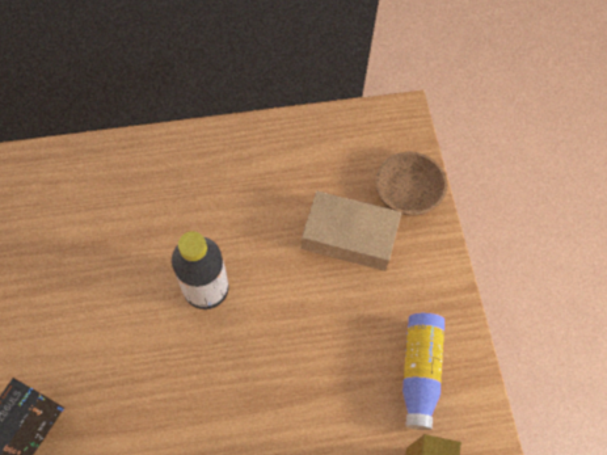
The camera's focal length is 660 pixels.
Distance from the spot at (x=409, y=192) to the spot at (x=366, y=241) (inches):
4.6 inches
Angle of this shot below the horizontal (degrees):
64°
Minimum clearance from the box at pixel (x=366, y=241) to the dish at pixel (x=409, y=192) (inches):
0.3 inches
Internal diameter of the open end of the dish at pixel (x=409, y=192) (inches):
3.4 inches
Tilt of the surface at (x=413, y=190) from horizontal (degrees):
0°
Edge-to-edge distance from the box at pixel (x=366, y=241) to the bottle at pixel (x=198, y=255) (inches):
4.2 inches
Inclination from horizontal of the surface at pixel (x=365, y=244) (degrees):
0°
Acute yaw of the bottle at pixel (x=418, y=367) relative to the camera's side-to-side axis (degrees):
82°
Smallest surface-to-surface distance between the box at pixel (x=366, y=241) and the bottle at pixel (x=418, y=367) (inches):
2.9 inches
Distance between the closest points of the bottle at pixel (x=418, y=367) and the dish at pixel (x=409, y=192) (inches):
5.6 inches
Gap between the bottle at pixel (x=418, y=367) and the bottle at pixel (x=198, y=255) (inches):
9.0 inches
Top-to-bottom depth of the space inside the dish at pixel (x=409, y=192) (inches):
0.8 inches
